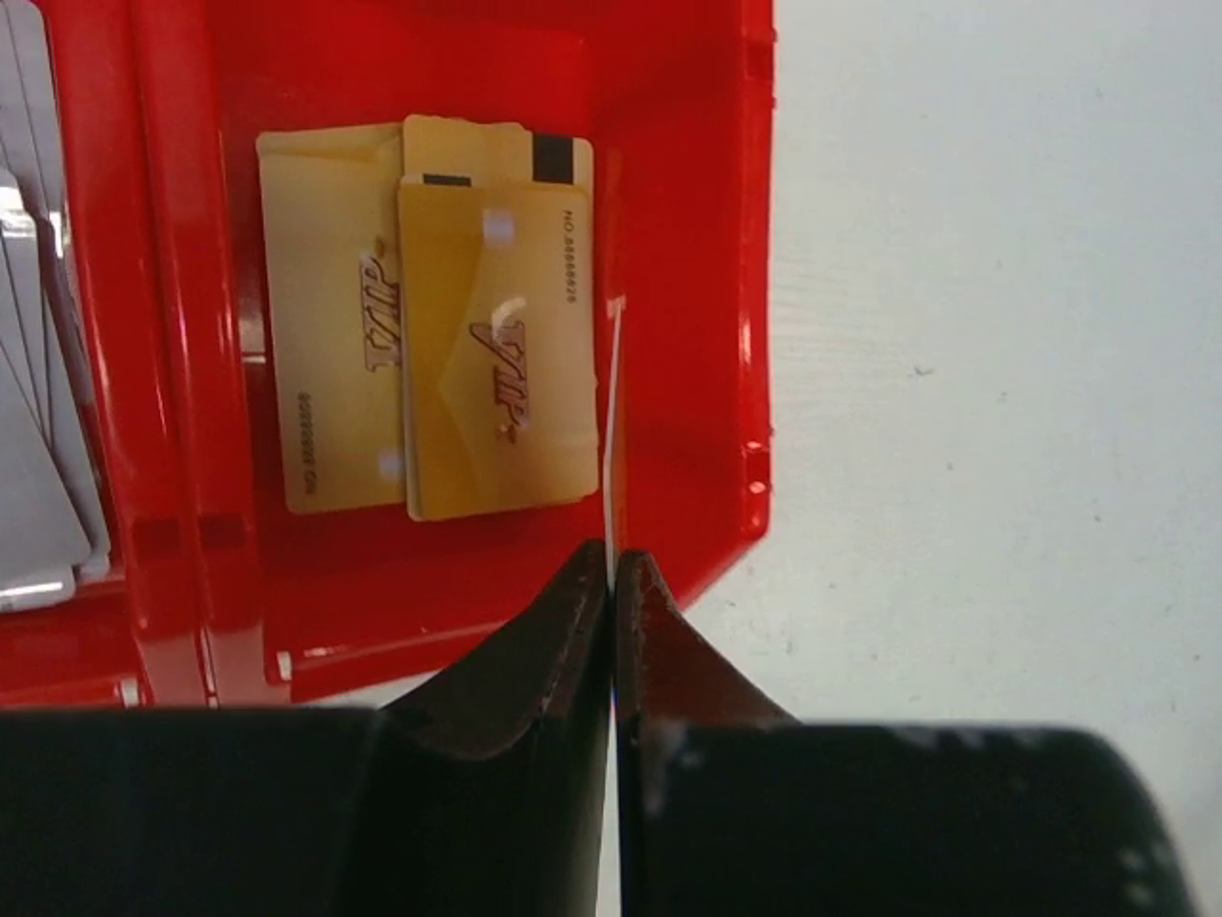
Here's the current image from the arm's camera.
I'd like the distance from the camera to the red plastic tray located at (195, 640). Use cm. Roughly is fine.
Roughly 14 centimetres from the viewpoint.
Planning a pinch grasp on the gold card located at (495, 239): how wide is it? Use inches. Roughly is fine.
I'd estimate 2 inches.
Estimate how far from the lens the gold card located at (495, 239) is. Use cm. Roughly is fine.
It's about 22 centimetres away.
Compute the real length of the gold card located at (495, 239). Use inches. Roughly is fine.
Roughly 3 inches at its longest.
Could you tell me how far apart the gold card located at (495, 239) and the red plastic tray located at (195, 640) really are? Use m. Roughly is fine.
Around 0.12 metres, point to point.
